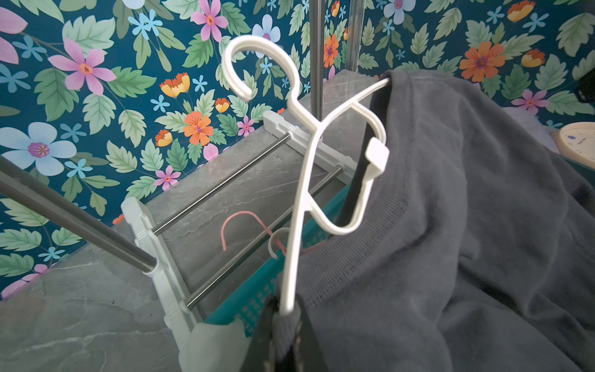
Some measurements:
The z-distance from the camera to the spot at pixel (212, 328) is 21.0 cm.
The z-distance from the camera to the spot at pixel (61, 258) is 42.8 cm.
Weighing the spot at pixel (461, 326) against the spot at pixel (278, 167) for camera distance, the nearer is the spot at pixel (461, 326).
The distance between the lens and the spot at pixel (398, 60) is 69.9 cm.
